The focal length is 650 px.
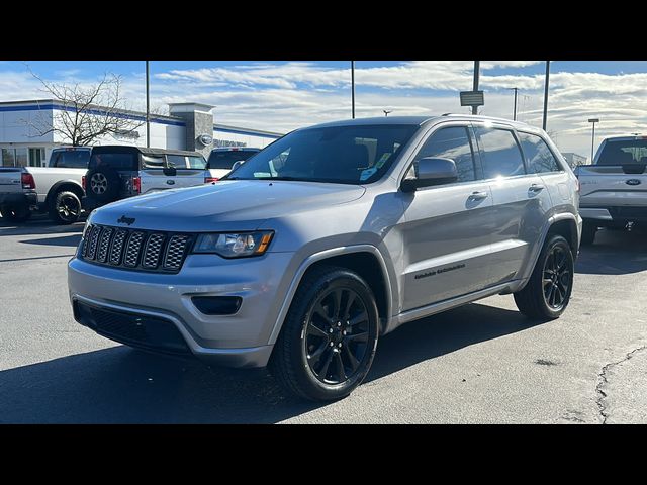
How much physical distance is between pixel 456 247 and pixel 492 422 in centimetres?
151

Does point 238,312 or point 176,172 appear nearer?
point 238,312

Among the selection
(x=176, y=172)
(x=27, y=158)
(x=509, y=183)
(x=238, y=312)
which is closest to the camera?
(x=238, y=312)

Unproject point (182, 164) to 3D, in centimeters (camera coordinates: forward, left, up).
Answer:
(1523, 330, 183)

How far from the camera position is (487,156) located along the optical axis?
5.48 metres

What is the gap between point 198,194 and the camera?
4.26 metres

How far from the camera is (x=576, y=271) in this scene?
9.14 m

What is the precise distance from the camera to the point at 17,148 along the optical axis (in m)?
36.9

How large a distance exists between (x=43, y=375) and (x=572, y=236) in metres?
4.88

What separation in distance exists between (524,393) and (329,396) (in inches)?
51.0

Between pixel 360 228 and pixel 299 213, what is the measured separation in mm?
460

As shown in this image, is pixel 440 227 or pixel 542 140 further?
pixel 542 140

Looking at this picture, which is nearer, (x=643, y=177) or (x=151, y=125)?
(x=643, y=177)

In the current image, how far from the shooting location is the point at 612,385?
175 inches

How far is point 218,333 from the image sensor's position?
11.8ft

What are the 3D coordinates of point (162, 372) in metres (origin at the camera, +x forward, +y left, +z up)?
(4.64, 1.15, -0.93)

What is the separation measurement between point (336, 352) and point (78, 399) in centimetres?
166

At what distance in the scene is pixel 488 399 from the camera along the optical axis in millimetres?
4133

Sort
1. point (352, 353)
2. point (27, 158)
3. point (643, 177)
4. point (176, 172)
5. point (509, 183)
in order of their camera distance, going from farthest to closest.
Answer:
point (27, 158) > point (176, 172) > point (643, 177) > point (509, 183) > point (352, 353)

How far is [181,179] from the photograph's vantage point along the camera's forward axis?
13.0 m

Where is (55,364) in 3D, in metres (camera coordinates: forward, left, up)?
(4.84, 1.99, -0.90)

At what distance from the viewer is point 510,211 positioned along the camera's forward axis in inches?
215

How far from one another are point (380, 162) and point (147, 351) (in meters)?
2.08
